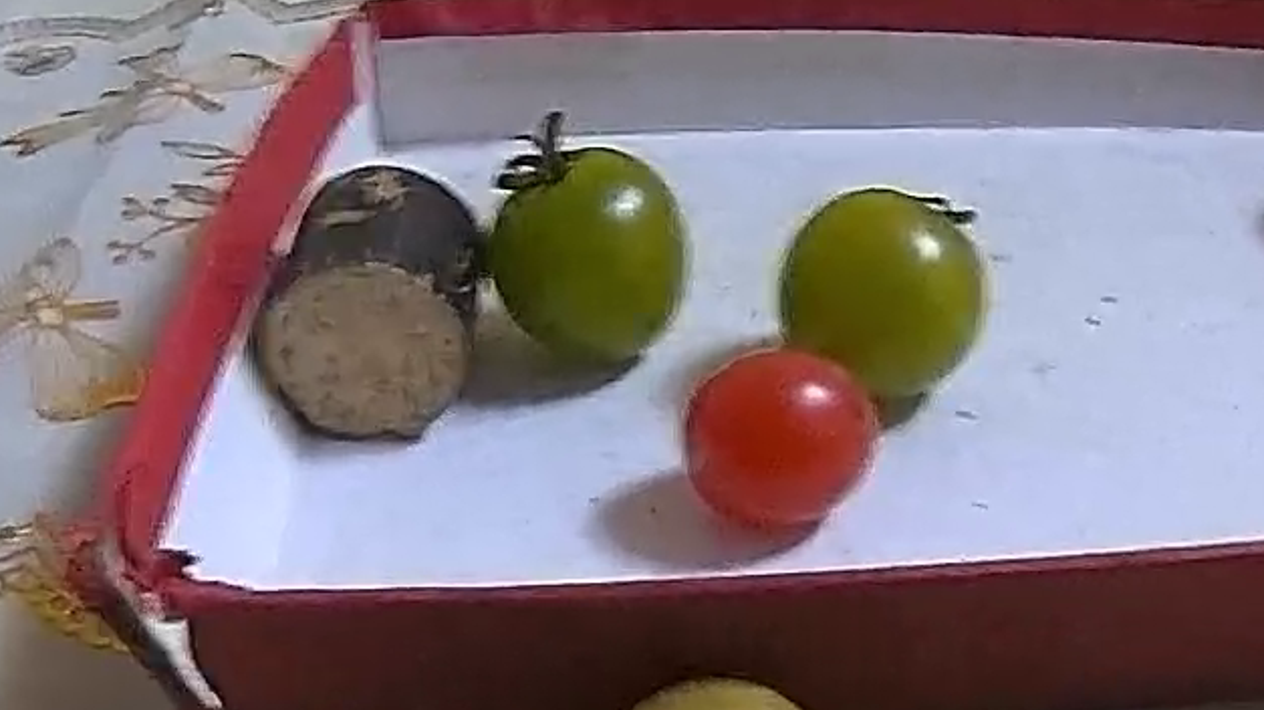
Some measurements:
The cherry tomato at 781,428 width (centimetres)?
I'd say 2.7 cm.

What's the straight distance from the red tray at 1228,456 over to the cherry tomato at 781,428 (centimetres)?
Estimated: 8.0 cm.

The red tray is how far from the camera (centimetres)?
Close to 23.8 cm.

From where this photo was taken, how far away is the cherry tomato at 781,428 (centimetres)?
Looks like 21.2 cm.

